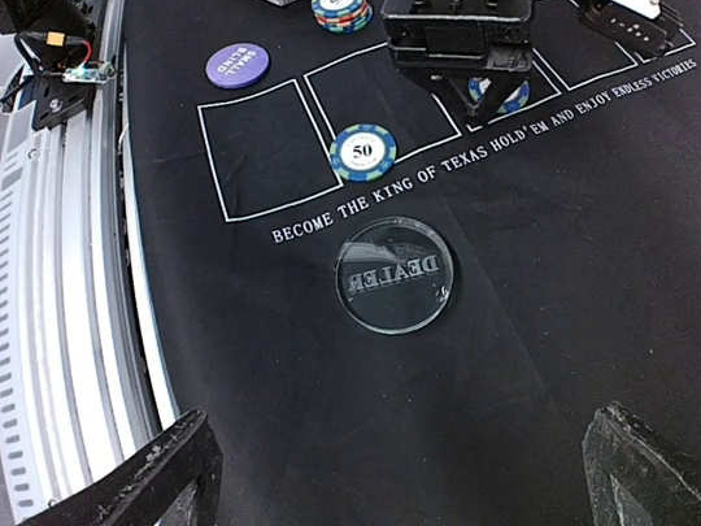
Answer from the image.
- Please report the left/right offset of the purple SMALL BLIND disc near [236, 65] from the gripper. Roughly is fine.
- 116 mm to the left.
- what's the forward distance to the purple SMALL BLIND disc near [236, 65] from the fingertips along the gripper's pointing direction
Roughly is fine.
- Approx. 252 mm.
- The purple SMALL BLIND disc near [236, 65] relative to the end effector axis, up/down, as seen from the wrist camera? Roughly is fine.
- 59 mm up.
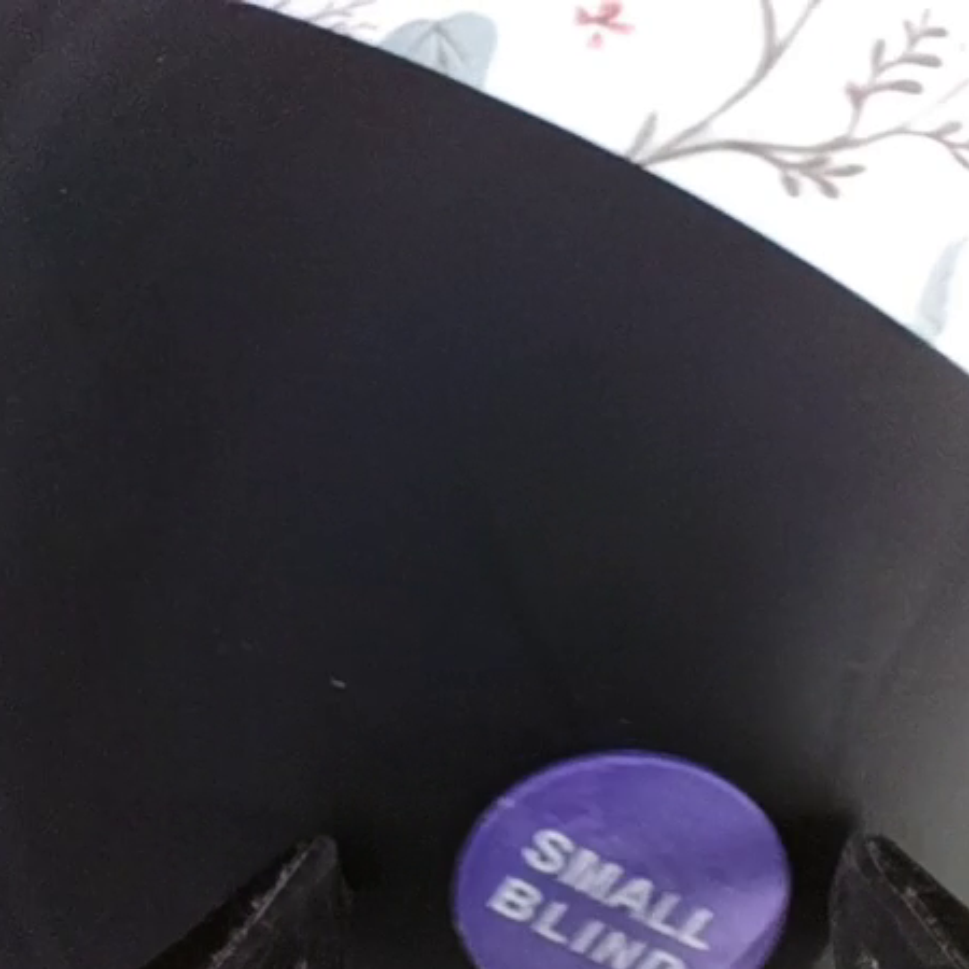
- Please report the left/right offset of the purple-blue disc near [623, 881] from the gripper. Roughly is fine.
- 5 mm to the right.
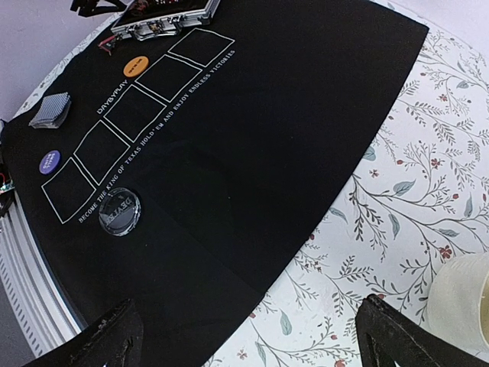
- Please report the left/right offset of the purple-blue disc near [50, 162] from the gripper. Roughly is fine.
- 326 mm to the left.
